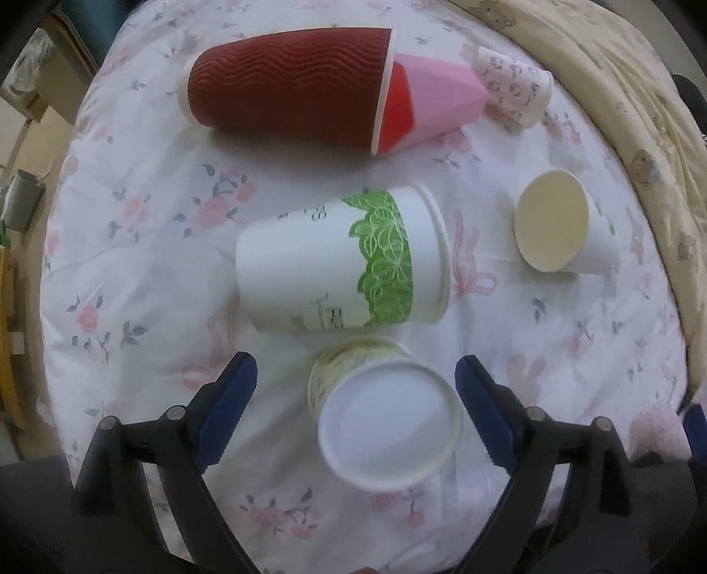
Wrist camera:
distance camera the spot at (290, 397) 14.4cm.
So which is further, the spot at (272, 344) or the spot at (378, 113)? The spot at (272, 344).
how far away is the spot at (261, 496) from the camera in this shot 12.6cm.
